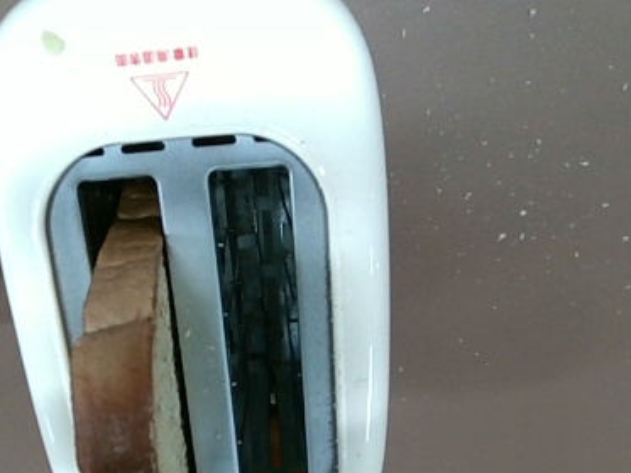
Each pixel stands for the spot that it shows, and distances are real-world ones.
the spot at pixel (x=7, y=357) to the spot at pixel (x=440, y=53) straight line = 302 millimeters
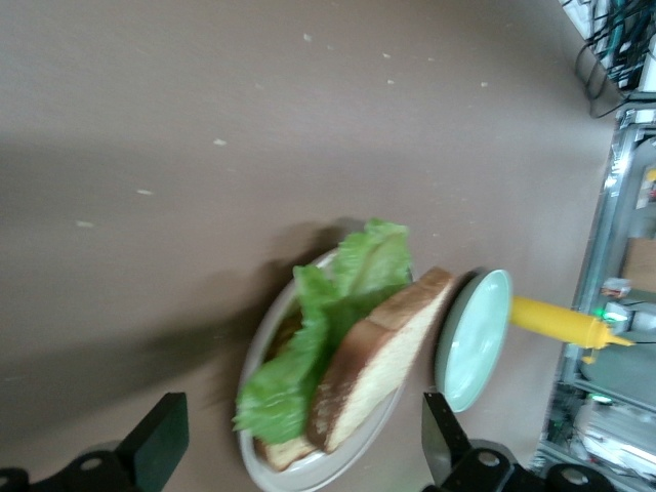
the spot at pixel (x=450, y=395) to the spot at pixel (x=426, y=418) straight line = 438 millimeters
